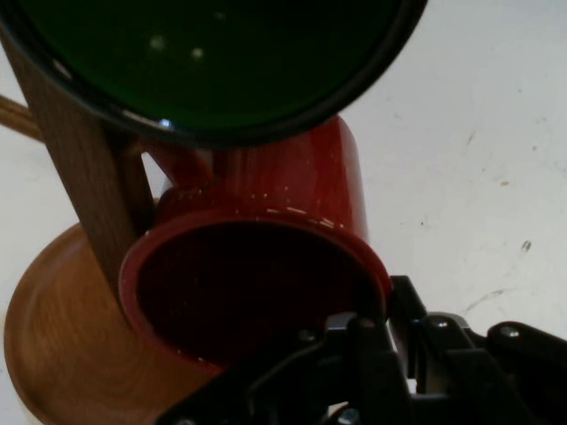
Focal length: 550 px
how far away is the surface at 465,298 from the surface at 80,136
1. 8.9 inches
2. 5.5 inches
Answer: 1
Give me the range from the camera to the surface at 416,209.
1. 13.8 inches
2. 28.6 inches
Answer: 1
closest to cam between the surface at 284,30 and the surface at 80,136?
1. the surface at 80,136
2. the surface at 284,30
Answer: 2
How far off is the surface at 465,298 from whoever took this picture?
1. 20.4 inches
2. 12.2 inches
3. 7.3 inches
Answer: 2
